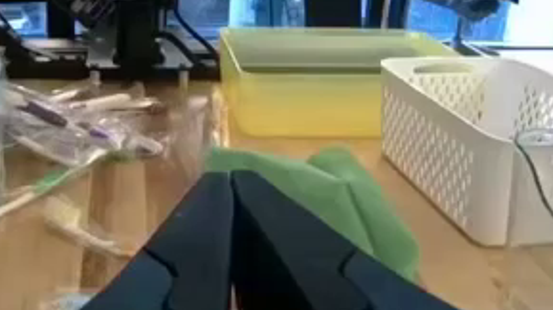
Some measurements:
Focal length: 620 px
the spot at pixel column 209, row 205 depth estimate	8.9 cm.
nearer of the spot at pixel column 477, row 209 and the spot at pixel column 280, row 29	The spot at pixel column 477, row 209.
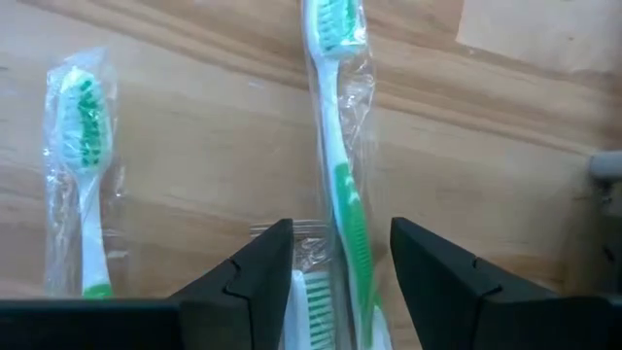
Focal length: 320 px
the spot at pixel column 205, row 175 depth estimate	11.0 cm.
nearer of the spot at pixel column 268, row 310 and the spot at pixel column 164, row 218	The spot at pixel column 268, row 310.
